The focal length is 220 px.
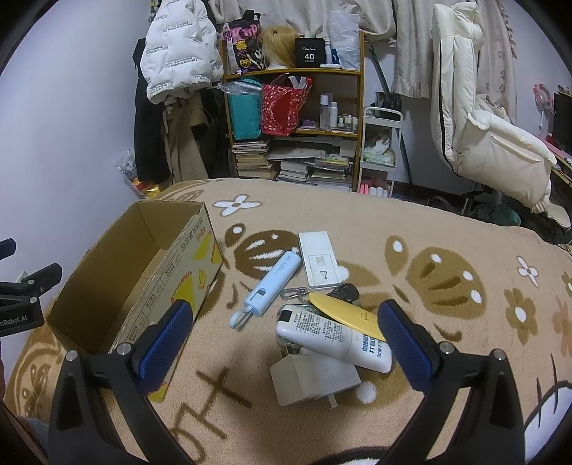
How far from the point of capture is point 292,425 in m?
0.167

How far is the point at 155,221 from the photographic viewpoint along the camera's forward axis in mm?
316

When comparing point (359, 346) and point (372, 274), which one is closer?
point (359, 346)

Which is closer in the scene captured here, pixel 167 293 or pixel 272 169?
pixel 167 293

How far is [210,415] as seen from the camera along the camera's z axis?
17.2cm

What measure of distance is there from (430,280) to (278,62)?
1115 millimetres

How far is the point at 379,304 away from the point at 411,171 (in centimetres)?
125.8

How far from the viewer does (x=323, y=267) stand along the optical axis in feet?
1.044

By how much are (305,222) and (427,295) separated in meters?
0.256

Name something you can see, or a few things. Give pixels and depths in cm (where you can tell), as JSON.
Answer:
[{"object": "patterned blanket", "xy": [429, 232], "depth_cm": 38.5}, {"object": "wooden bookshelf", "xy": [330, 133], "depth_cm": 97.9}, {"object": "white puffer jacket", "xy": [178, 53]}]

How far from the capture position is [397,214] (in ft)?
1.431

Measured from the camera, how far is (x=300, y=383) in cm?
17.3

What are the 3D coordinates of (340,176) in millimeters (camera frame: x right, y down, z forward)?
(295, -330, 1150)

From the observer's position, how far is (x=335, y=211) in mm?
450

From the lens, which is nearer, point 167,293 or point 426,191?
point 167,293

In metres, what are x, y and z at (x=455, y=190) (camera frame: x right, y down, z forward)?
(1.179, -0.328, 1.184)

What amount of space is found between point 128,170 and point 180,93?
0.505 metres

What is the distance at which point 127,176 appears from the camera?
3.137 ft
